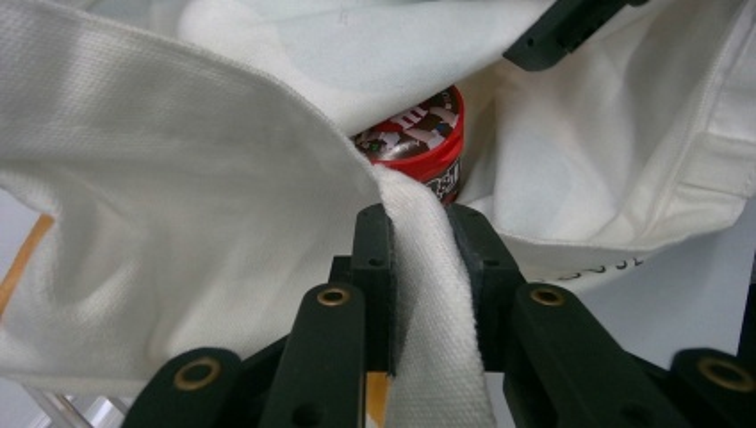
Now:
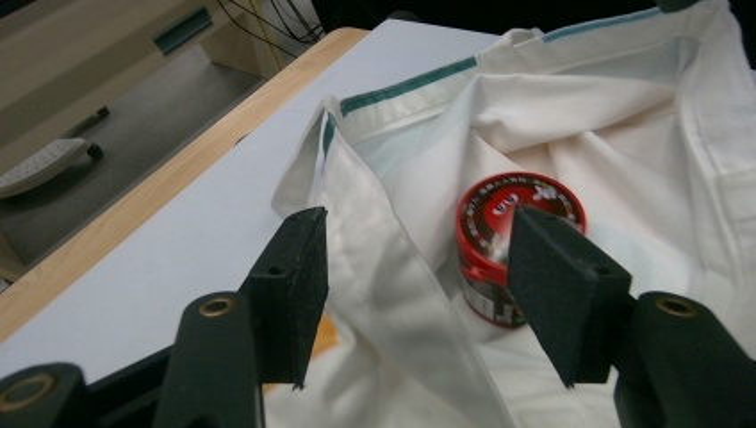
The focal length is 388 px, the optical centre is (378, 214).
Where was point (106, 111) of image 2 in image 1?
out of view
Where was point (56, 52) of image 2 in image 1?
out of view
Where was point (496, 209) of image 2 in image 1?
hidden
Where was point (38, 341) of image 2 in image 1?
out of view
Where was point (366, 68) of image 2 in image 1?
out of view
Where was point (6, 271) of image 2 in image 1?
out of view
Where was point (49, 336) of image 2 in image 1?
out of view
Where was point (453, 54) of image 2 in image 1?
out of view
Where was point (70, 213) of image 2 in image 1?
out of view
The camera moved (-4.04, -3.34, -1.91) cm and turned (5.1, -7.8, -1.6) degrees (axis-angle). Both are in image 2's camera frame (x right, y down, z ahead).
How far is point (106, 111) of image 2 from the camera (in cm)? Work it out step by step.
Same point in image 1: out of view, so can't triangulate
Depth by eye ~ 185.2 cm
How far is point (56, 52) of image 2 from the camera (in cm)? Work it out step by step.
Same point in image 1: out of view, so can't triangulate
Depth by eye ~ 106.9 cm
